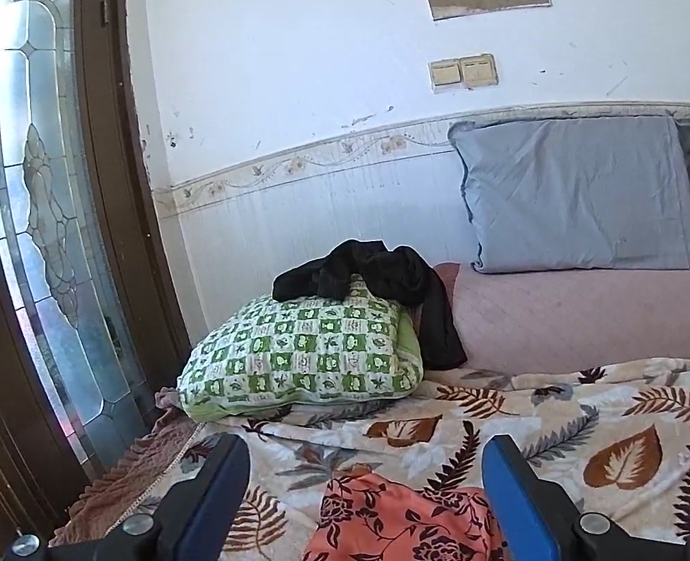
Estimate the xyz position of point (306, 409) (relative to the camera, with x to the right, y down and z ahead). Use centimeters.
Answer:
(-8.2, 26.8, 84.5)

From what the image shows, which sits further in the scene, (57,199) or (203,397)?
(57,199)

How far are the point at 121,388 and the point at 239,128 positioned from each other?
2.903ft

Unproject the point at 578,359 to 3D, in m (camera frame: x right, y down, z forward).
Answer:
(0.479, 0.154, 0.758)

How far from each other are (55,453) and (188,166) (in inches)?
39.28

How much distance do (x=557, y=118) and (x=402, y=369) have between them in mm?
690

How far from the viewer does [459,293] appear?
918 millimetres

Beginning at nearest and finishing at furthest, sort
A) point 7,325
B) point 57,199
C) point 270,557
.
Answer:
point 270,557 → point 7,325 → point 57,199

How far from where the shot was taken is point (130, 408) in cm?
116.6

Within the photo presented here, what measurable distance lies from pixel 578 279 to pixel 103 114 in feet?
4.713

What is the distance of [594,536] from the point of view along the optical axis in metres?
0.064

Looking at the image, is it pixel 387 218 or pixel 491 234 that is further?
pixel 387 218

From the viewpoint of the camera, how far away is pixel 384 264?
934mm

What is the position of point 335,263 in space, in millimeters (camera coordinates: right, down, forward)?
(-23, -39, 958)

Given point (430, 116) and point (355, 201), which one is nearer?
point (430, 116)

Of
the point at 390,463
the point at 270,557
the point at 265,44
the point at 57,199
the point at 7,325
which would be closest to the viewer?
the point at 270,557

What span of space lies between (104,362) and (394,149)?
103.8 cm

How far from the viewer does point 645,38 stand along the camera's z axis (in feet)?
2.512

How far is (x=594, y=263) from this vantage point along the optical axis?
83.6 centimetres

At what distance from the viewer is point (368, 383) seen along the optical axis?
781mm

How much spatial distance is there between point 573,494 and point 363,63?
1116 mm

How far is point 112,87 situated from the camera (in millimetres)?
1159

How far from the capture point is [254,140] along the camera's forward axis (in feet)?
4.064
